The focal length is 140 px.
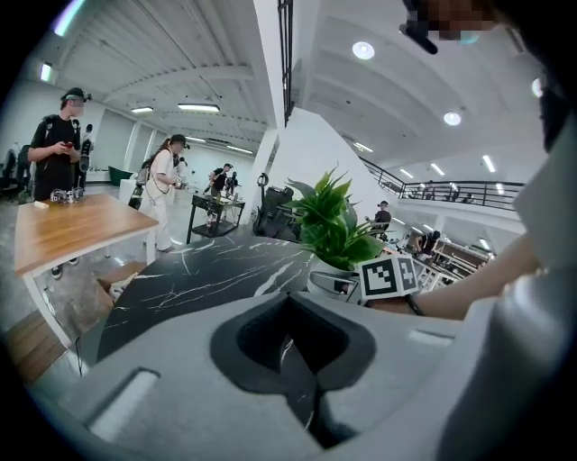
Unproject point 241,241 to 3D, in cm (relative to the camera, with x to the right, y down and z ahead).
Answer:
(-17.5, 5.0, 48.7)

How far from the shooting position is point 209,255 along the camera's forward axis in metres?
0.340

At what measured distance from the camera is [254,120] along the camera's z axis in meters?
2.993

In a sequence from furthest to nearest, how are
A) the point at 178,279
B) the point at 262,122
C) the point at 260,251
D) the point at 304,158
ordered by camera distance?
the point at 304,158, the point at 262,122, the point at 260,251, the point at 178,279

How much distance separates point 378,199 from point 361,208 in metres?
0.745

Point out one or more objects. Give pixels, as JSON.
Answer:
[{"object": "wooden table", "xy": [64, 229]}, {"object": "plant", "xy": [331, 221]}]

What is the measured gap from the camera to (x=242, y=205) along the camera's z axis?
2644 mm

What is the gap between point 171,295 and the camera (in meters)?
0.183

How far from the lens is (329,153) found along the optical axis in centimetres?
369.1

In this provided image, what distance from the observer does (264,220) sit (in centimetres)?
176.5

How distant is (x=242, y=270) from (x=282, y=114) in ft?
11.590

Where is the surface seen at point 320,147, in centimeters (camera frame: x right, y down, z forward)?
(95.1, -242.0, 364.3)

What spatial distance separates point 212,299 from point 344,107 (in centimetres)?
776.7

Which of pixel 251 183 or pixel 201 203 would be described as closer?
pixel 201 203

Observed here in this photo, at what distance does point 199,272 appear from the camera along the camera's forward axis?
26.8 centimetres

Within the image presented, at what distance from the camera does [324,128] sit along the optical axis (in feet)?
11.624

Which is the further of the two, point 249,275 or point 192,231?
point 192,231

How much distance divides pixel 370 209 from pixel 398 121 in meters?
4.454
